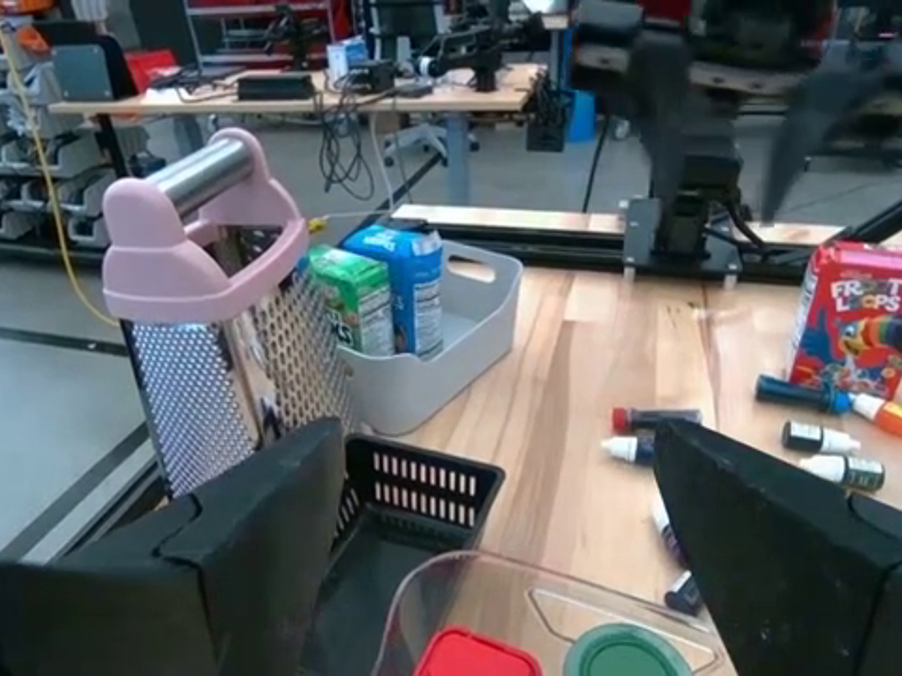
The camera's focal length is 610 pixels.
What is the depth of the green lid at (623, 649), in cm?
22.1
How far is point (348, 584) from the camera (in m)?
0.373
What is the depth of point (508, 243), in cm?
78.0
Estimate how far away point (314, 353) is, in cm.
39.1
